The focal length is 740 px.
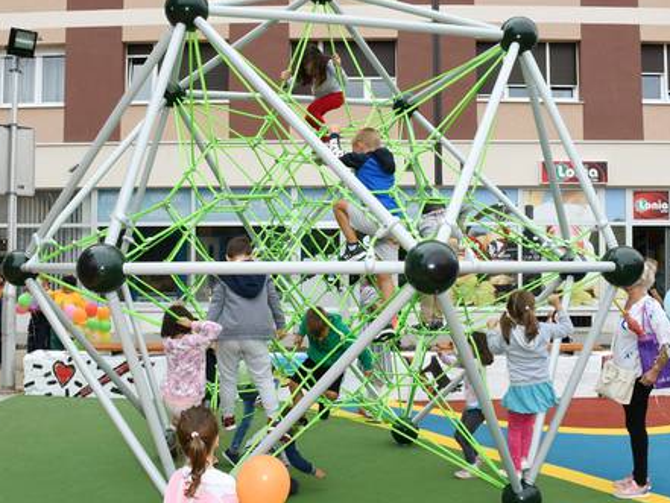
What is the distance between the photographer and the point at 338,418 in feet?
25.3

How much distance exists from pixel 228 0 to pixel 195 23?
0.69 meters

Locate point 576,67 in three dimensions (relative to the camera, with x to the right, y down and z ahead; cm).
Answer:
(573, -436, 1777)

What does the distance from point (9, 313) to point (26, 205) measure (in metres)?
9.19

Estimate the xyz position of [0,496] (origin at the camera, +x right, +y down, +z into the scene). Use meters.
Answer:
(-2.25, 1.65, 4.97)

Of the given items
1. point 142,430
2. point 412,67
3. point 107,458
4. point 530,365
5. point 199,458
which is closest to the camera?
point 199,458

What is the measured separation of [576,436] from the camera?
6937 millimetres

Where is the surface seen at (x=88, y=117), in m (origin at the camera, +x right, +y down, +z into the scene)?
(-5.79, -3.15, 17.49)

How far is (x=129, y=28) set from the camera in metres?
17.5

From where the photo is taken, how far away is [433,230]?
4896mm

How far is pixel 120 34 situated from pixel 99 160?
3069 mm

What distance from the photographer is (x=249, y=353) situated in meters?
5.12

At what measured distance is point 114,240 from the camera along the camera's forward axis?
13.3 ft

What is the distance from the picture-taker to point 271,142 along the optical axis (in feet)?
55.3

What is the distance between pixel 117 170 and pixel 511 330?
13.4 meters

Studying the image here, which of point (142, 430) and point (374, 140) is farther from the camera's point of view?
point (142, 430)

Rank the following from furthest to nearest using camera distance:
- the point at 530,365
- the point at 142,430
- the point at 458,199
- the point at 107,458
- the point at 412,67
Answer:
the point at 412,67 → the point at 142,430 → the point at 107,458 → the point at 530,365 → the point at 458,199

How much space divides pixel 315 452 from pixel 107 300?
2.75 m

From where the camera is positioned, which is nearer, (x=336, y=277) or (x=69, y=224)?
(x=336, y=277)

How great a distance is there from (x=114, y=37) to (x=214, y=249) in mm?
5531

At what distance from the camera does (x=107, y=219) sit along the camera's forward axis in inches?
691

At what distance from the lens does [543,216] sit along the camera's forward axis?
1675cm
